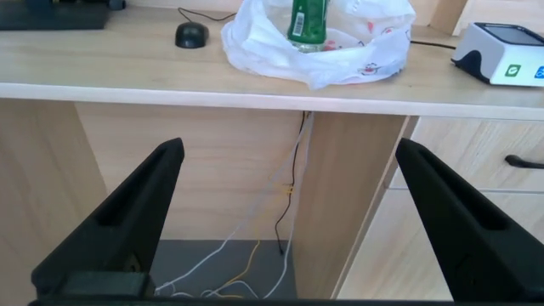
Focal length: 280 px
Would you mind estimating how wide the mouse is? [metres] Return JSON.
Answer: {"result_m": 0.053}
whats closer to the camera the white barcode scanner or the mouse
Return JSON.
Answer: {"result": "white barcode scanner"}
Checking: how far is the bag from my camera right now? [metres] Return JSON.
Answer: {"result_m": 0.490}
